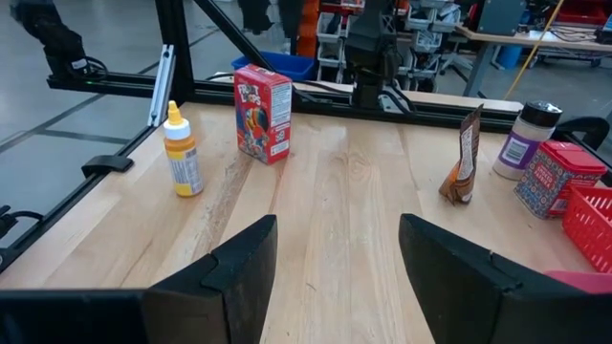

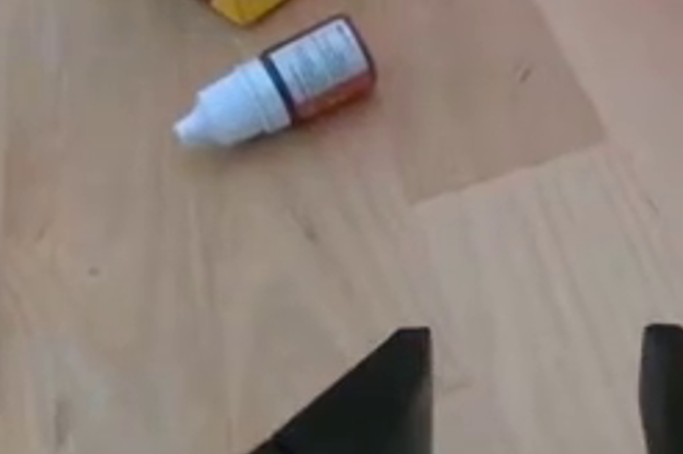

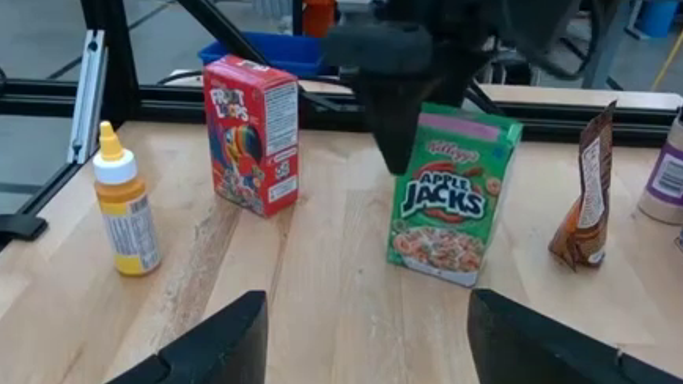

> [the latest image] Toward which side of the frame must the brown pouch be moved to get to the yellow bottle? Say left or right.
Left.
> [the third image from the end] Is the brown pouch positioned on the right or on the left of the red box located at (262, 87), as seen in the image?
Right.
